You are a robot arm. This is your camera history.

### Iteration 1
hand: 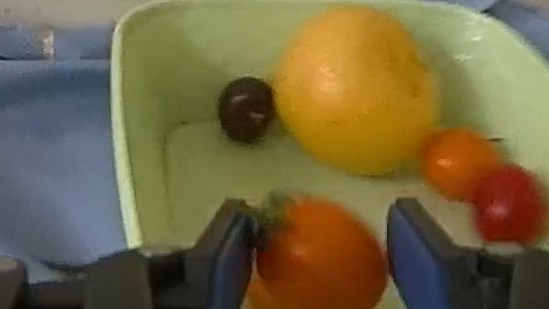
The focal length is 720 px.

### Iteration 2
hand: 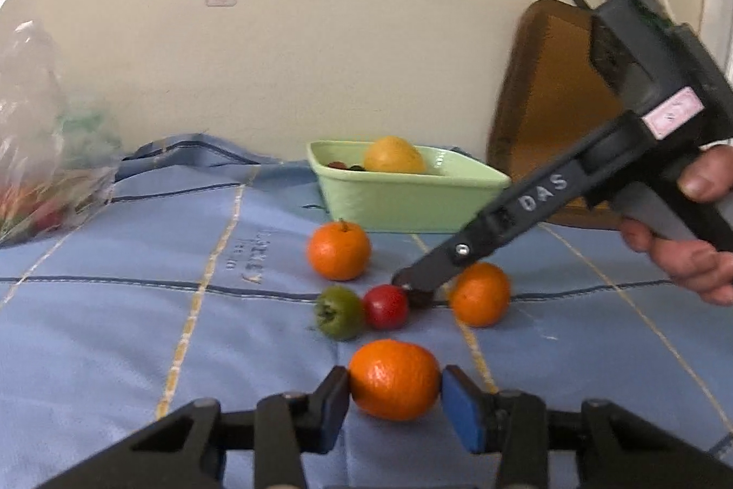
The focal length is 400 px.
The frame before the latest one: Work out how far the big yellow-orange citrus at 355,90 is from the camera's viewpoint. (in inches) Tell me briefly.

The depth is 9.9 in.

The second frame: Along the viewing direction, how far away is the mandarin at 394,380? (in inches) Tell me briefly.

Its depth is about 5.5 in.

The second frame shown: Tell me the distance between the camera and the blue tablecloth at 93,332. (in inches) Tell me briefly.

6.8 in, roughly.

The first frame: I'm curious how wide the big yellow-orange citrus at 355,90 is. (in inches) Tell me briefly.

It's about 2.5 in across.

